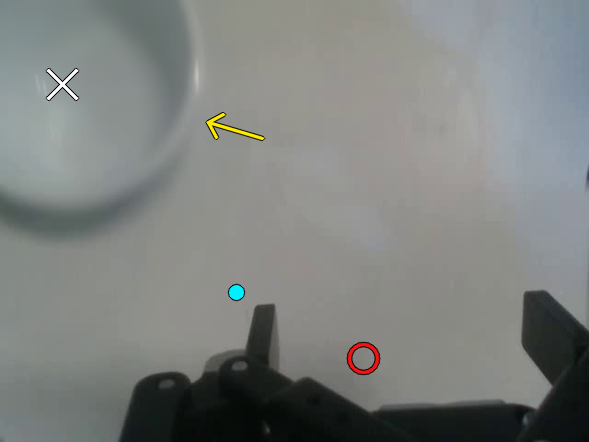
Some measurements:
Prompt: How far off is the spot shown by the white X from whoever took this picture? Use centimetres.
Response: 32.9

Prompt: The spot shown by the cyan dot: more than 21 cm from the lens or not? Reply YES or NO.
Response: YES

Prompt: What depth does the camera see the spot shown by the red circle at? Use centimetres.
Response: 34.9

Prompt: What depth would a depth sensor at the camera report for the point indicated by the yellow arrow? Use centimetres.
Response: 35.5

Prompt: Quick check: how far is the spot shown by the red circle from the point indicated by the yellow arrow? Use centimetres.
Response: 17.8

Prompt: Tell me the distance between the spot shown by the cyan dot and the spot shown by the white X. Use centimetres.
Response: 16.1

